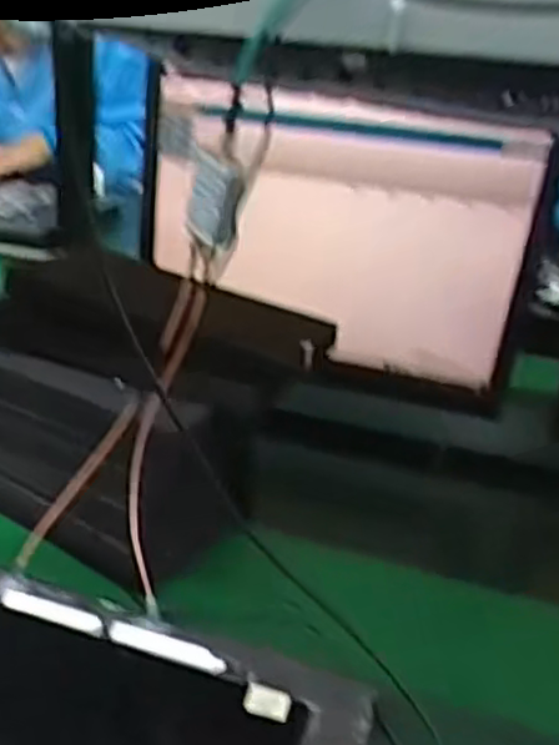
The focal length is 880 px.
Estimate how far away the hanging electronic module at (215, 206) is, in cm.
47.3
